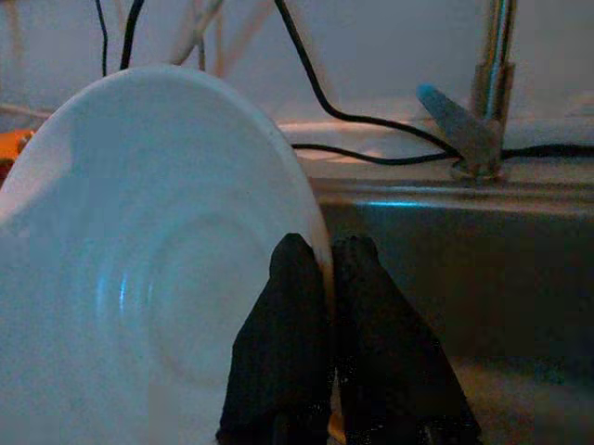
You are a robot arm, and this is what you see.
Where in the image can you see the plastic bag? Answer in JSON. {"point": null}
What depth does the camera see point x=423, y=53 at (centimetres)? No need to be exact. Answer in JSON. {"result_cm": 32}
